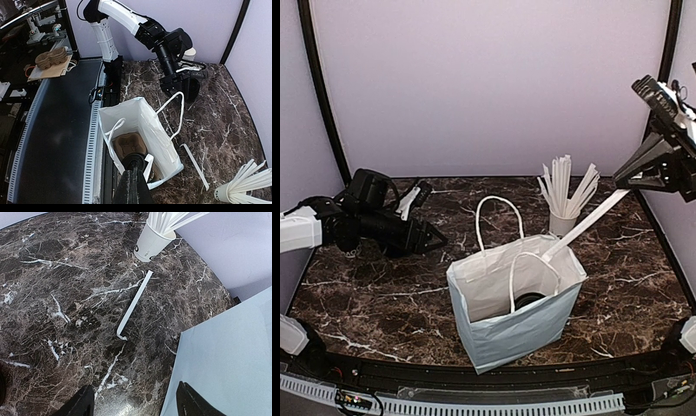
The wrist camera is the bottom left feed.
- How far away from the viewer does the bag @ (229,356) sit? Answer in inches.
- Estimated at 7.4 in.
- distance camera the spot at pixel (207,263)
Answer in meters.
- 0.650 m, roughly.
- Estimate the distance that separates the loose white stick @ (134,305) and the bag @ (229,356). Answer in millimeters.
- Approximately 217 mm.
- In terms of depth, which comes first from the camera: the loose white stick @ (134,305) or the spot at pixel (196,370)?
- the spot at pixel (196,370)
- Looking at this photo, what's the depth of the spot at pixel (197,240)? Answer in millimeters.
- Somewhere near 616 mm.
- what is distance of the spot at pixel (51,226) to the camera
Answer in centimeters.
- The spot at pixel (51,226) sits about 32.0 cm away.
